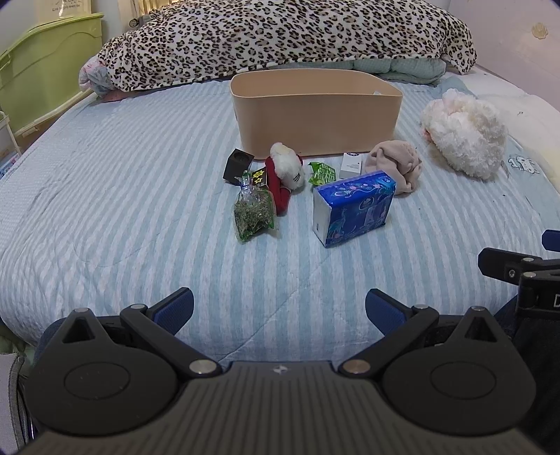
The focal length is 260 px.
Prompt: Tell me how much more distant the spot at 109,201 is than the spot at 342,318.
Response: With the spot at 342,318 set to zero depth, the spot at 109,201 sits at 5 inches.

Prompt: Let me know the depth of the spot at 115,119.
Response: The spot at 115,119 has a depth from the camera of 25 inches.

Prompt: Kindly provide the distance between the spot at 342,318 and the spot at 134,230.
Response: The real-world distance between the spot at 342,318 and the spot at 134,230 is approximately 12 inches.

